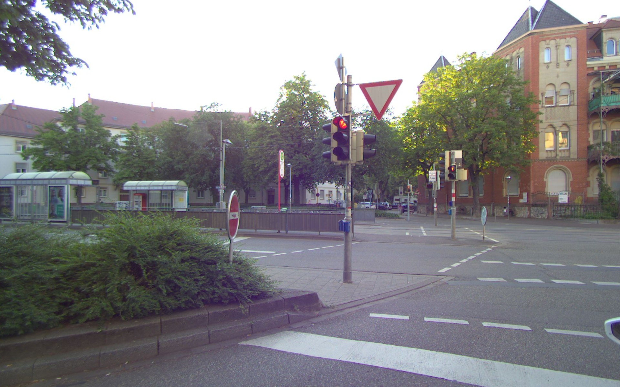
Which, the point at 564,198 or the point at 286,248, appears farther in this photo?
the point at 564,198

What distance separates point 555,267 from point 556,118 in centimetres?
2896

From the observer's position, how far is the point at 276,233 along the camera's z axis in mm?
12908

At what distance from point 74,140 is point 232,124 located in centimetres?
2359

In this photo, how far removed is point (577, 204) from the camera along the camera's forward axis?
27.2 meters

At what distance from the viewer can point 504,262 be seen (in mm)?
7723

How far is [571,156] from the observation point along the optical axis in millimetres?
28866

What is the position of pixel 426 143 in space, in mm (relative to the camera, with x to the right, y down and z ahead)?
(11698, -5162, 32499)

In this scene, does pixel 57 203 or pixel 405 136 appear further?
pixel 405 136

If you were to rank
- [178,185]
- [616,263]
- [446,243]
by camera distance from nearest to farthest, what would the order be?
[616,263]
[446,243]
[178,185]

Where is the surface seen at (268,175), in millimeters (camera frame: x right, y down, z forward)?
(-5339, -2434, 38949)

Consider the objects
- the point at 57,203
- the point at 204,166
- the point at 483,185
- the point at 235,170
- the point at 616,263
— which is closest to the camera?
the point at 616,263

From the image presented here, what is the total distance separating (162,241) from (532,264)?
8.08 meters

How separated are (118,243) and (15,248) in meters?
1.08

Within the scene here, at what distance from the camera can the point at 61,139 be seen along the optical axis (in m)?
42.3

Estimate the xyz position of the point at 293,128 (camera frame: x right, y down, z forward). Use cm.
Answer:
(-208, -724, 3560)

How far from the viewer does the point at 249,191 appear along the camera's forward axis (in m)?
58.2

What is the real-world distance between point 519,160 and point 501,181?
6.94 metres

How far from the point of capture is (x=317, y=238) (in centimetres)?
1232

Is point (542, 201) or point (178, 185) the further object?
point (542, 201)

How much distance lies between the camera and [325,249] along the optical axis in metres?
9.79

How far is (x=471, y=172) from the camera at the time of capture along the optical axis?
32390mm

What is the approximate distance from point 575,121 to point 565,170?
4325mm
